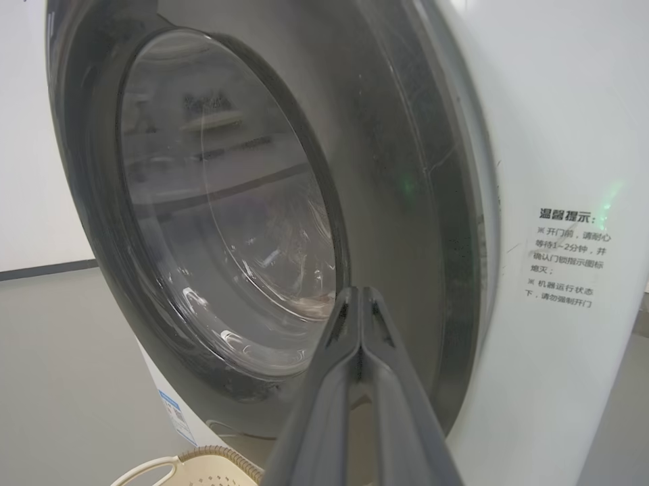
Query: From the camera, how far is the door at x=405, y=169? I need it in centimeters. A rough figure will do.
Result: ~13 centimeters
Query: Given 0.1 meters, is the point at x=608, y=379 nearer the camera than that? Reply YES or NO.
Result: NO
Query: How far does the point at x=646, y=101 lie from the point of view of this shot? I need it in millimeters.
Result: ~96 millimeters
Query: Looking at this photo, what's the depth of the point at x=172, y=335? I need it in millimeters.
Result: ~357 millimeters
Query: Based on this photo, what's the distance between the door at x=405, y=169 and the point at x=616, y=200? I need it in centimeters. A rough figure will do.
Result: ~8 centimeters
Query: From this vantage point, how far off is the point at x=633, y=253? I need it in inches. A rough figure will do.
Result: ~4 inches
